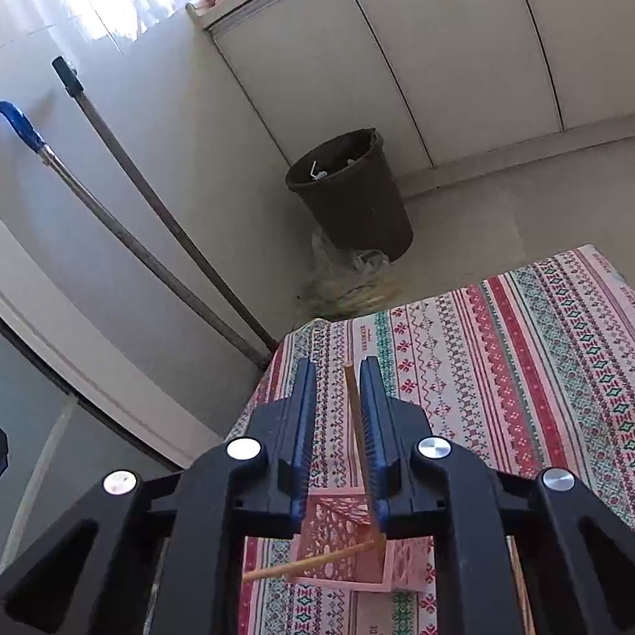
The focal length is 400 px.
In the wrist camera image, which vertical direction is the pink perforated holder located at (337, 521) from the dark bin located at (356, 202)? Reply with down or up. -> down
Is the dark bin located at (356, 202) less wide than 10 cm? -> no
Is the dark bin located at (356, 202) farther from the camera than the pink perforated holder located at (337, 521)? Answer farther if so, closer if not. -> farther
